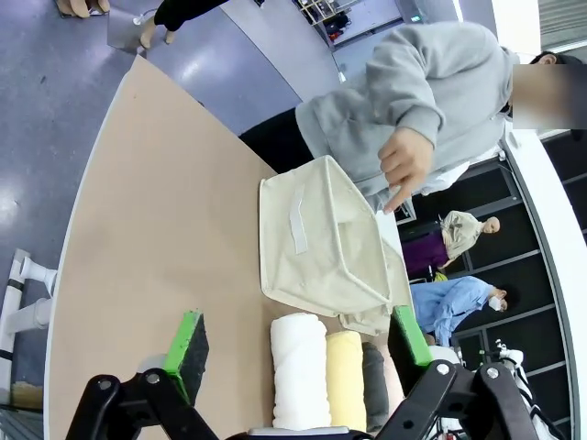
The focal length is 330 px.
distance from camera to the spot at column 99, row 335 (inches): 10
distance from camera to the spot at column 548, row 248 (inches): 131
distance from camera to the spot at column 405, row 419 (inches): 3
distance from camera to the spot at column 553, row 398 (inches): 112
